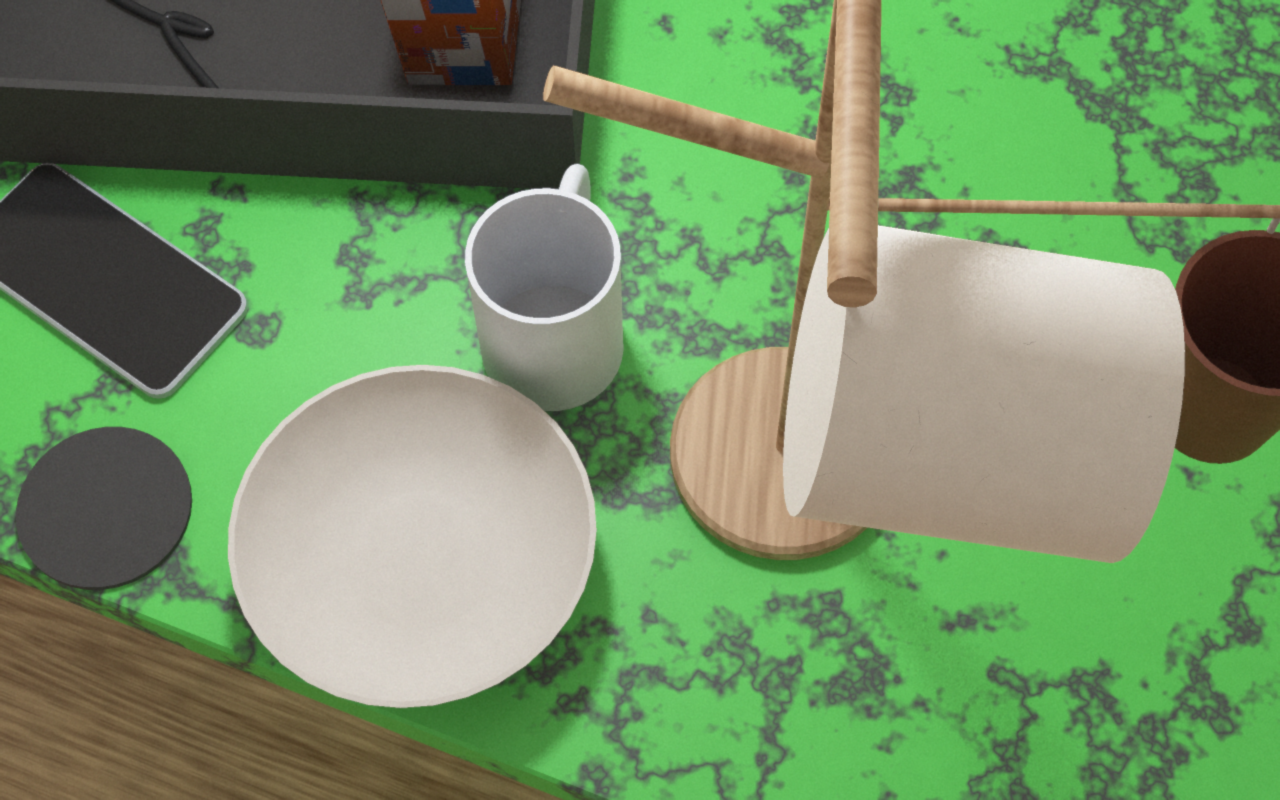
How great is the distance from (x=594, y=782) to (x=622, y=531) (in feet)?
0.43

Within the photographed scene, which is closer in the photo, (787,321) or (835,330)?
(835,330)

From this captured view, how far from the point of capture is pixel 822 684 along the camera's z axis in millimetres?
983

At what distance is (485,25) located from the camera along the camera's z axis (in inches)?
42.50

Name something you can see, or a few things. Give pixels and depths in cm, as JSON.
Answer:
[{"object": "phone", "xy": [111, 282], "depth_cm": 107.5}]

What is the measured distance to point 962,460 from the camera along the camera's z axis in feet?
1.85

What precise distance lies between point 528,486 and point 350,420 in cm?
9.7

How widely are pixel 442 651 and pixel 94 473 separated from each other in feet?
0.69

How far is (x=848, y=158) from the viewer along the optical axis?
559mm

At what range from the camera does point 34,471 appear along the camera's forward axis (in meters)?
1.03

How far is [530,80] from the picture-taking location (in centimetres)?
113.7

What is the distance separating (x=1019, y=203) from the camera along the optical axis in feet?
2.62

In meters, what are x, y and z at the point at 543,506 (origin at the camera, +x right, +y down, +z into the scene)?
(-0.049, 0.054, 1.008)

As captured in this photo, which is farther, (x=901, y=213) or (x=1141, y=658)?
(x=901, y=213)

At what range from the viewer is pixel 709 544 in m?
1.02

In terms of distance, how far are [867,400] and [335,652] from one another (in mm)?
486

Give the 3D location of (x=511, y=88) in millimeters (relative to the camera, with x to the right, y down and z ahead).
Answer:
(-73, -177, 1134)

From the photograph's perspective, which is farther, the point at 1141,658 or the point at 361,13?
the point at 361,13
